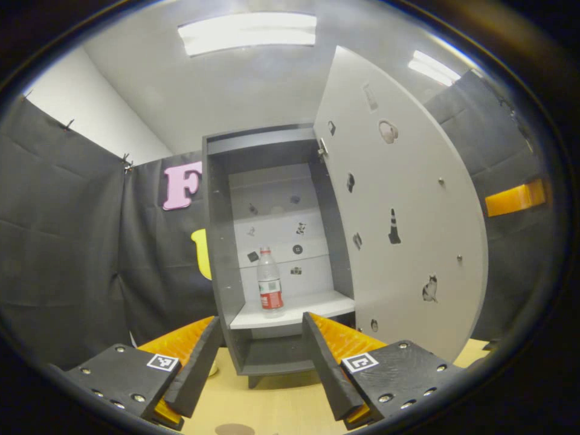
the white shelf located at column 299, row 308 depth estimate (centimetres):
57.1
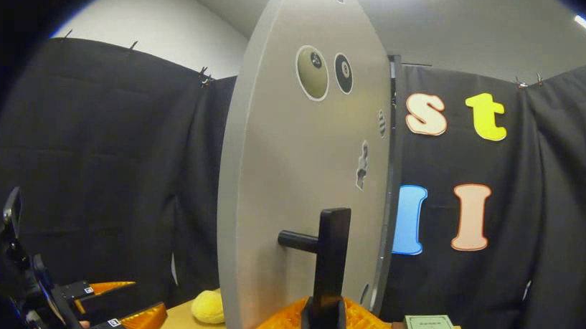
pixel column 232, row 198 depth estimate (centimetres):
10.2
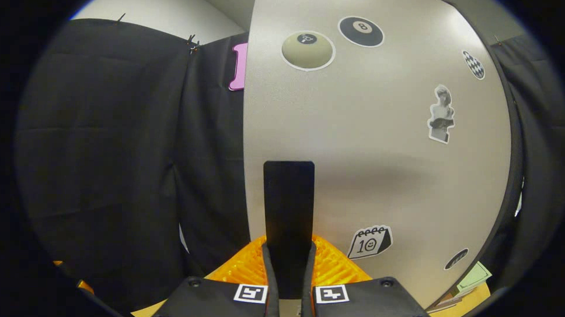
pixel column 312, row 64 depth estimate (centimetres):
14.5
